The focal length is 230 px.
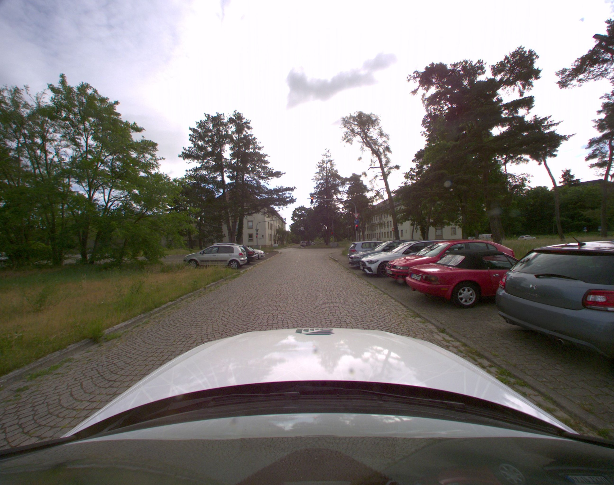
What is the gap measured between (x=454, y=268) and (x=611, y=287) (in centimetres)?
277

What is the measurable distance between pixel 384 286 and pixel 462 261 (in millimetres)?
2792

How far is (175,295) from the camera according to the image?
6703 millimetres

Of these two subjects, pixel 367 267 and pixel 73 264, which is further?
pixel 73 264

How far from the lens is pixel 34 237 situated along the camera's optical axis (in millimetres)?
11242

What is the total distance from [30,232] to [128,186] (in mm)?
6048

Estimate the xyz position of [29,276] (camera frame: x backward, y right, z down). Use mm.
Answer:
(-9577, -11743, 1466)

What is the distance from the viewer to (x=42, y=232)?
12813 mm

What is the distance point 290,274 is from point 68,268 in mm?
10768

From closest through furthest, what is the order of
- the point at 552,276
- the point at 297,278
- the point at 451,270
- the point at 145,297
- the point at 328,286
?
the point at 552,276
the point at 451,270
the point at 145,297
the point at 328,286
the point at 297,278

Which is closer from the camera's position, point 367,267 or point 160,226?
point 367,267

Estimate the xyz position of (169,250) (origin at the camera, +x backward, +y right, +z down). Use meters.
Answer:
(-13.22, -8.15, 0.53)

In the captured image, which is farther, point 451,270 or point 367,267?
point 367,267

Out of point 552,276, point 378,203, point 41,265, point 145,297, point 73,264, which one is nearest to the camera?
point 552,276

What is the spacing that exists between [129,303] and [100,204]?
1150cm

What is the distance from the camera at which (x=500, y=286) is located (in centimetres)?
377

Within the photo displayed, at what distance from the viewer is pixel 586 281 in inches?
105

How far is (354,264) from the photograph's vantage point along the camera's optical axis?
12.7 meters

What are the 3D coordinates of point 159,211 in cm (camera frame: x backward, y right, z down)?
(-1462, -968, -188)

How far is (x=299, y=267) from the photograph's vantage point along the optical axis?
1400 centimetres

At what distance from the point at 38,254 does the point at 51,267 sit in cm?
79

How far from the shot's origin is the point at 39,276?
9.68 m

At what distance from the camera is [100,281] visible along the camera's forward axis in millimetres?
9085
